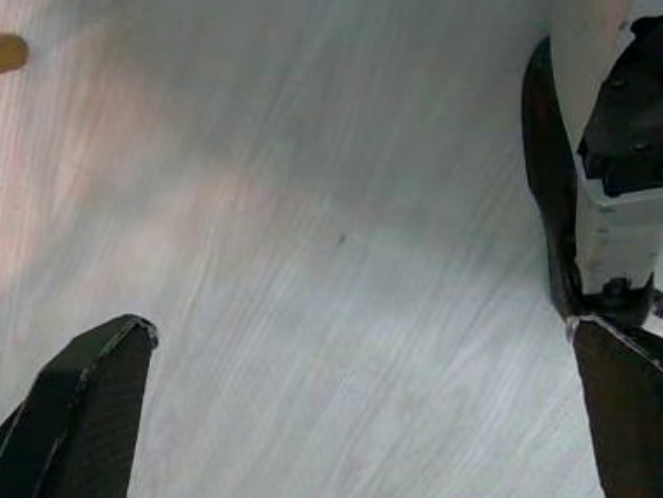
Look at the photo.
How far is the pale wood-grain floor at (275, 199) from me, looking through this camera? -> 17.8 in
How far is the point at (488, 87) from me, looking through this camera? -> 16.2 in
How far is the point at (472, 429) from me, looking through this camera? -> 19.8 in
